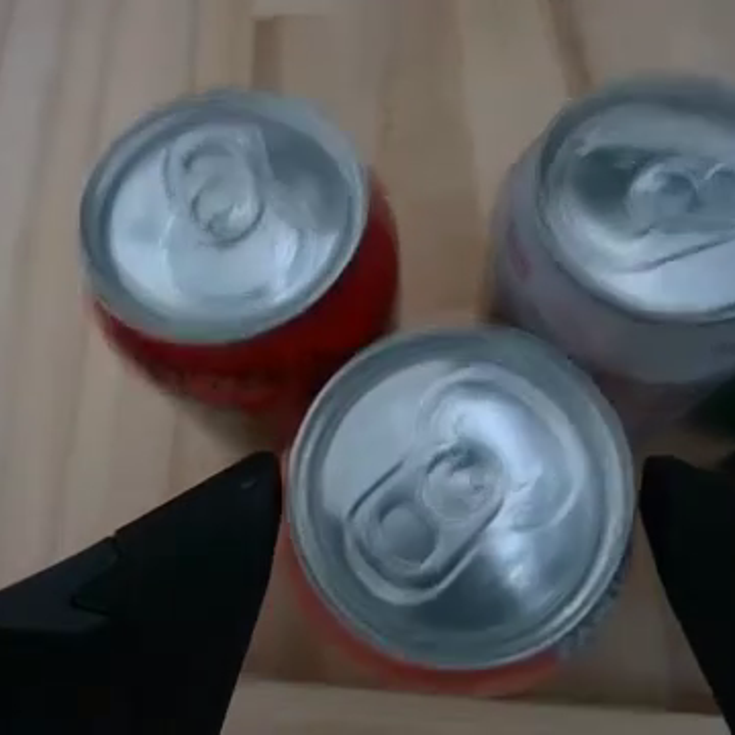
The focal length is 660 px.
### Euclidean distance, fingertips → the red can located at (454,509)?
0.006 m.

